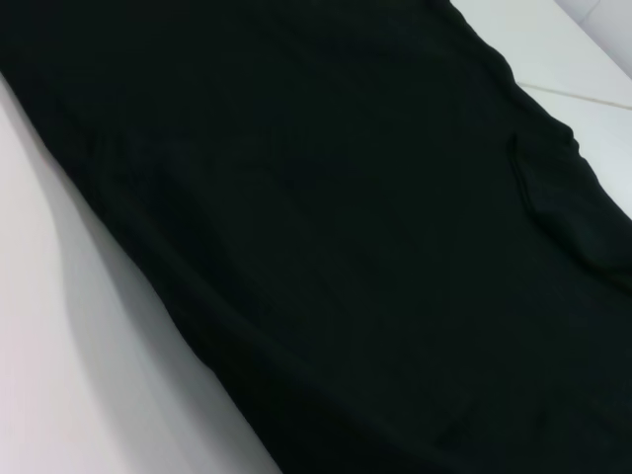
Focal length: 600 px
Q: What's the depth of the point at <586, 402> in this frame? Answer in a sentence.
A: The point at <586, 402> has a depth from the camera of 33.7 cm.
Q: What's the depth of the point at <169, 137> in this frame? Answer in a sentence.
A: The point at <169, 137> has a depth from the camera of 31.2 cm.
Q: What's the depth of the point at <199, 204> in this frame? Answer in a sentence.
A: The point at <199, 204> has a depth from the camera of 28.9 cm.
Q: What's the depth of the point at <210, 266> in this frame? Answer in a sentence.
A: The point at <210, 266> has a depth from the camera of 27.1 cm.
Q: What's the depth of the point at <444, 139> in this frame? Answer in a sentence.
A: The point at <444, 139> has a depth from the camera of 47.1 cm.
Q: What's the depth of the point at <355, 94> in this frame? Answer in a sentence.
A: The point at <355, 94> has a depth from the camera of 45.0 cm.
